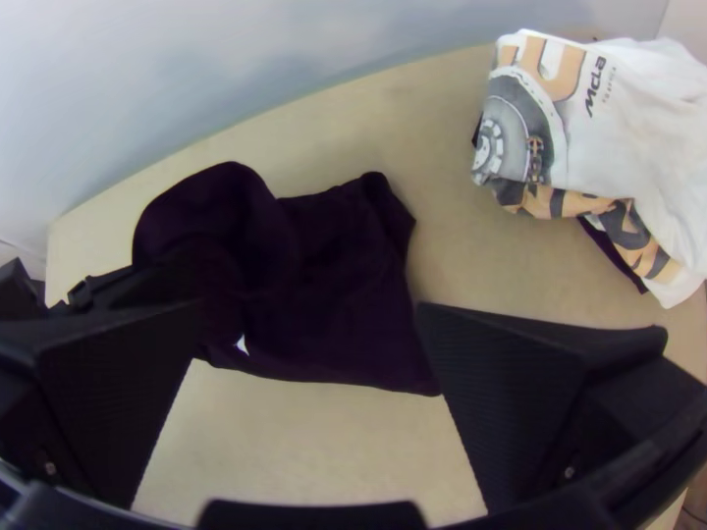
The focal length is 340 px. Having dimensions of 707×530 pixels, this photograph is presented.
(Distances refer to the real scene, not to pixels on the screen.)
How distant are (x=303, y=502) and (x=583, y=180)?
0.422 m

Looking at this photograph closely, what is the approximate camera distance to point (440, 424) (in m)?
0.300

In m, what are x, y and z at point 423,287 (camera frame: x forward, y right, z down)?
(0.325, 0.069, 0.022)

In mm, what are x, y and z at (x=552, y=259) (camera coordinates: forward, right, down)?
(287, 194, 0)

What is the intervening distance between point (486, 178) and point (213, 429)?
16.62 inches

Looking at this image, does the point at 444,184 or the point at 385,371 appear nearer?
the point at 385,371

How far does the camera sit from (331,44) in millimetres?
370

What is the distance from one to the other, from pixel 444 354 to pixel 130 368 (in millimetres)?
82

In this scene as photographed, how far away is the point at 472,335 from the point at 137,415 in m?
0.084

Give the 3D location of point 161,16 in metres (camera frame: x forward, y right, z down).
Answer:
(0.255, -0.211, -0.277)

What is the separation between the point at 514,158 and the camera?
221 mm

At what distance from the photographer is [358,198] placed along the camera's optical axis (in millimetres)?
314

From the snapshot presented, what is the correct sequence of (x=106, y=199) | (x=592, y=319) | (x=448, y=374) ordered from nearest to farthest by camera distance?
(x=448, y=374)
(x=592, y=319)
(x=106, y=199)

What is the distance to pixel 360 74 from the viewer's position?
433 mm

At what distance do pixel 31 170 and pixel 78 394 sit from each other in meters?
0.704

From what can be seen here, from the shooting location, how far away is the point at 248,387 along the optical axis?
0.370 meters

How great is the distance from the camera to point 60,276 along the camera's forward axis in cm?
56.0

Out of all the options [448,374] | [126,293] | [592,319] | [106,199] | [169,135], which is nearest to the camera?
[448,374]

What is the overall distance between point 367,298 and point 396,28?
34.1 centimetres

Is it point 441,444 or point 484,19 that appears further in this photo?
point 484,19

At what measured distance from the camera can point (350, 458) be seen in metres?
0.321

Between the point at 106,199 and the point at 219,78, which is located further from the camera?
the point at 106,199

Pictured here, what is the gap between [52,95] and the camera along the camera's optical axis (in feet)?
0.942
